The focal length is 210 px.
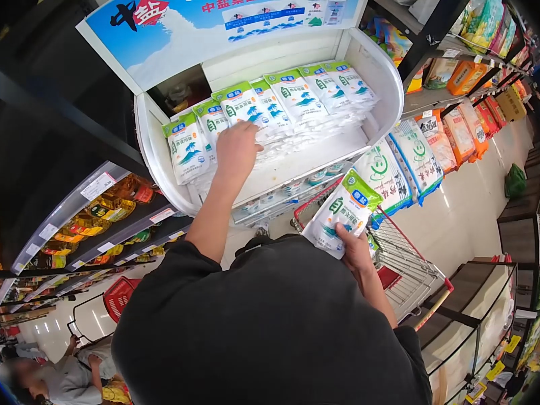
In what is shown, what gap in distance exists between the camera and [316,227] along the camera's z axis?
0.444 meters

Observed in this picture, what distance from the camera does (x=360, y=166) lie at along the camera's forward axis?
3.460 ft

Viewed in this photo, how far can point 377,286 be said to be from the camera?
1.331ft

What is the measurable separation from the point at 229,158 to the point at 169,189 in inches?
5.34

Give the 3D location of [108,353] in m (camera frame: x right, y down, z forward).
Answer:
(-0.858, 0.797, 0.613)

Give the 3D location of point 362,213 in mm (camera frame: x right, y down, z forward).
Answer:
(197, 23, 413)

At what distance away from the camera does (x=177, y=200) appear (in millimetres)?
399

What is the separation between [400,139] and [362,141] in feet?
2.252

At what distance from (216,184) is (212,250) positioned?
0.451ft

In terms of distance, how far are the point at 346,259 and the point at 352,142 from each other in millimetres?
413

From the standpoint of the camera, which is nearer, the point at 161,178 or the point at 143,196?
the point at 161,178

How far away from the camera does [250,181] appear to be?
0.645m

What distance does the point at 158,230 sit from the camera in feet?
3.503

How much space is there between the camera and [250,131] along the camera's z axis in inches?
16.42

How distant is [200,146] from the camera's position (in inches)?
19.13

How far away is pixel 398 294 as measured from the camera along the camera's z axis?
2.641 feet

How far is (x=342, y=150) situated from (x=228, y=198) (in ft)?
1.438

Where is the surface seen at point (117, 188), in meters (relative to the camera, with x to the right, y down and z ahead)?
(-0.495, -0.047, 0.543)

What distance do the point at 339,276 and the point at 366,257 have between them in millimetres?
90
